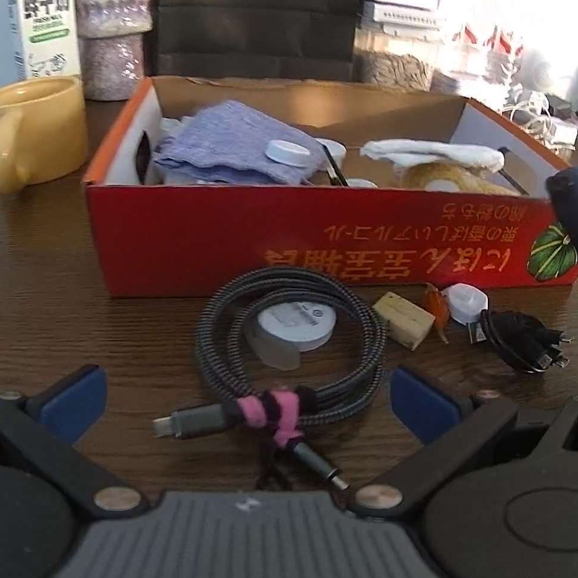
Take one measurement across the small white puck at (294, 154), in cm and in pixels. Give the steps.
Real size ~ 3.0 cm
Edges: (267, 147), (311, 159)
Size in pixels = sqrt((311 - 267)**2 + (159 - 147)**2) = 46 px
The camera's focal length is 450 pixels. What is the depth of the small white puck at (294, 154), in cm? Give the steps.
Depth = focal length * real size / size in pixels = 450 * 3.0 / 46 = 29.3 cm
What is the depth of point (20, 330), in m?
0.22
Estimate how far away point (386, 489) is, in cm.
6.1
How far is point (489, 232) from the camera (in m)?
0.23
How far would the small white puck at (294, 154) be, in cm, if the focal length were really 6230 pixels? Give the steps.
Depth = focal length * real size / size in pixels = 6230 * 3.0 / 46 = 406.3 cm
